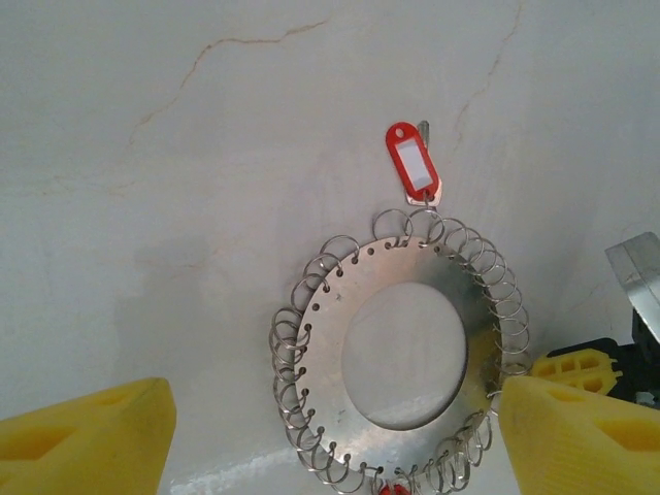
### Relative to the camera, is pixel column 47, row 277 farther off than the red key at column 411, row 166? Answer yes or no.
No.

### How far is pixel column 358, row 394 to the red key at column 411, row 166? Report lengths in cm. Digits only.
13.6

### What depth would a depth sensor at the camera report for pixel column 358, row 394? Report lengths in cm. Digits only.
22.8

